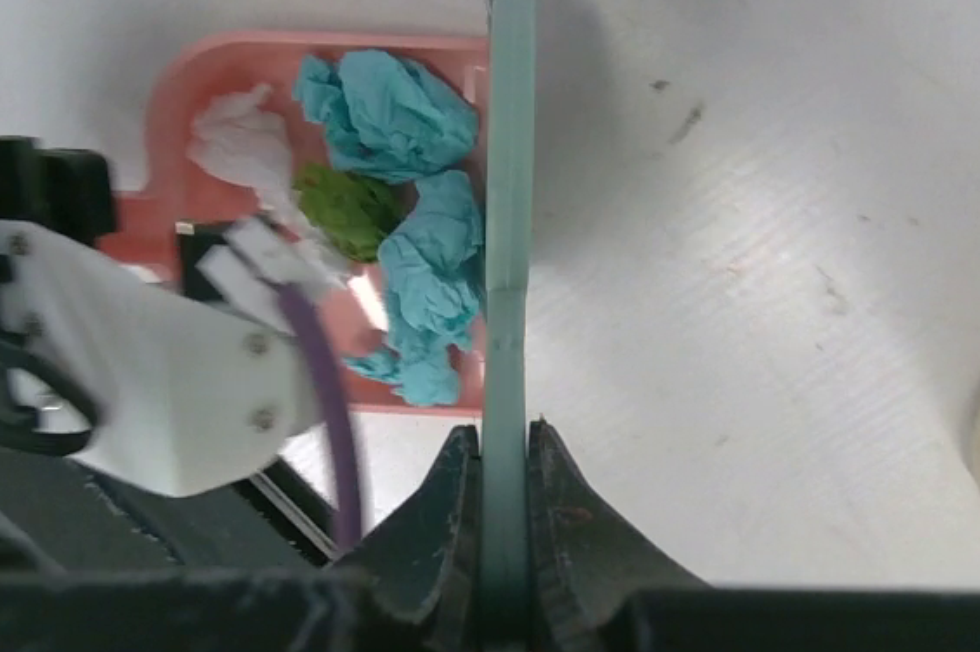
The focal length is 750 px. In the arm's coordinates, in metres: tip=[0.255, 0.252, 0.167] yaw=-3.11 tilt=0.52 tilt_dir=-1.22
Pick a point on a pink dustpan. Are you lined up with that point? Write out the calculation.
Pink dustpan: pixel (235, 61)
Going straight down, the gripper lands at: (583, 248)
Error right in the picture ≈ -0.133 m
Error up in the picture ≈ 0.068 m
Picture right, in the arm's axes = (cos(yaw), sin(yaw)) = (cos(-3.11), sin(-3.11)) = (-1.000, -0.032)
Picture up, in the arm's axes = (-sin(yaw), cos(yaw)) = (0.032, -1.000)
Move = error right × picture right + error up × picture up = -0.133 × (-1.000, -0.032) + 0.068 × (0.032, -1.000) = (0.135, -0.064) m
Goal = tip + move = (0.255, 0.252) + (0.135, -0.064) = (0.390, 0.188) m
Distance to move = √(0.135² + (-0.064)²) = 0.149 m
Lined up (within 0.02 m)? 0.149 ≥ 0.02, so no
